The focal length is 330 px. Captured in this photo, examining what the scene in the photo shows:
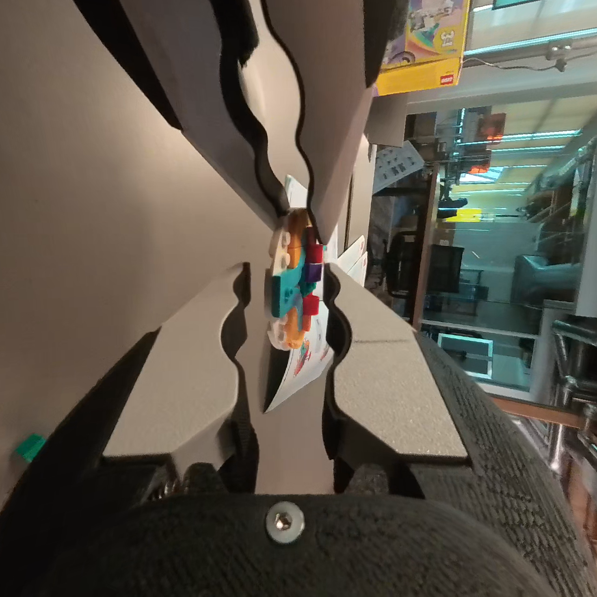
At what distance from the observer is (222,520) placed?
50 mm

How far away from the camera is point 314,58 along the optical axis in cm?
9.1

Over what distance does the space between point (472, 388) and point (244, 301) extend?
0.080m

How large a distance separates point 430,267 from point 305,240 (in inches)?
130.68

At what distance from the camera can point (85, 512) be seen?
5.4cm

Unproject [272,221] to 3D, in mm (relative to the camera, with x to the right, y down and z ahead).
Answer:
(-11, -32, 133)

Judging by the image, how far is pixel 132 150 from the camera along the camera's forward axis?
6.39 inches

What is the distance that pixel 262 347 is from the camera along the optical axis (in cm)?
31.7

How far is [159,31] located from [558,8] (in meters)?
5.482

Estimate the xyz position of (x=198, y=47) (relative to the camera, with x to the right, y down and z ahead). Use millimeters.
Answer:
(-29, -73, 93)

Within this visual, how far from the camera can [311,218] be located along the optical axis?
0.426 ft

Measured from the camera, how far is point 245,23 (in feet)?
0.354

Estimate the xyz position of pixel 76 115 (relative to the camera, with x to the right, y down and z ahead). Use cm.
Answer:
(-9.6, -7.9, 13.6)

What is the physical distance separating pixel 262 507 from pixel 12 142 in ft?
0.491

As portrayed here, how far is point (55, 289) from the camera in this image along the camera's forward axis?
0.136m

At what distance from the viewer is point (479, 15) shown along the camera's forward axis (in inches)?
147.53

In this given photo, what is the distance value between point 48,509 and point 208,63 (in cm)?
11.4
